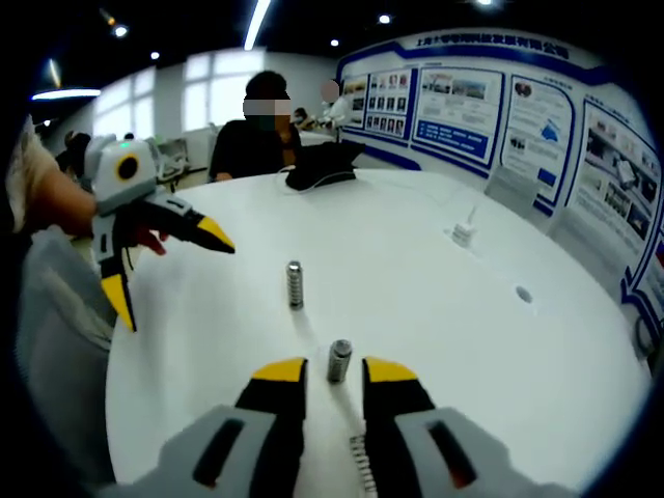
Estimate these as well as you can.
Pixel (371, 355) has a depth from the camera of 19.0 centimetres.
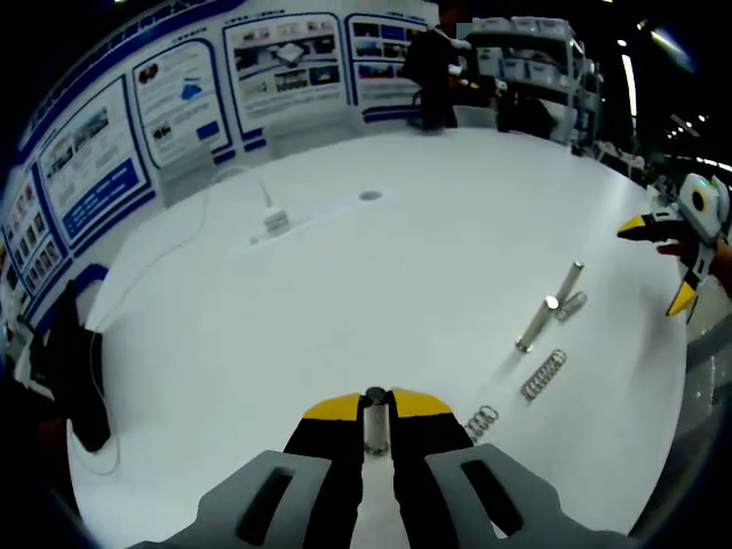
Pixel (170, 248) has a depth from the camera of 38.0 centimetres.
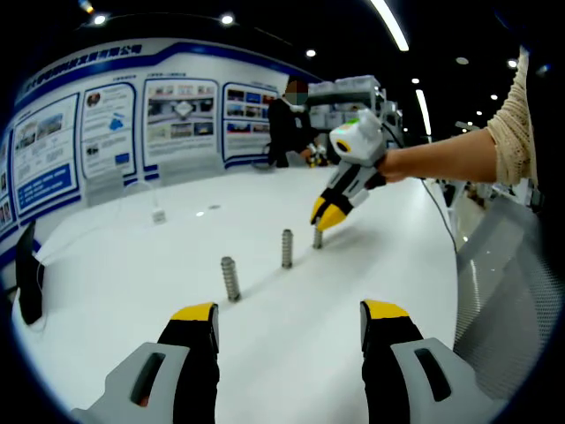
Pixel (417, 286) has a depth from the camera of 20.4 centimetres.
